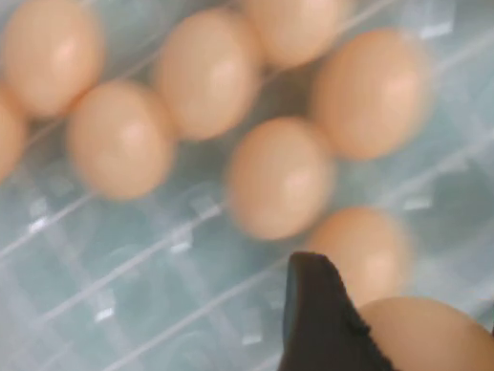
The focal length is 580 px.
1. Report the depth value at the egg at pixel column 52, row 45. No need to be exact.
About 253 millimeters.
2. Please work out how wide the egg at pixel column 52, row 45 is. No need to be exact.
50 millimeters
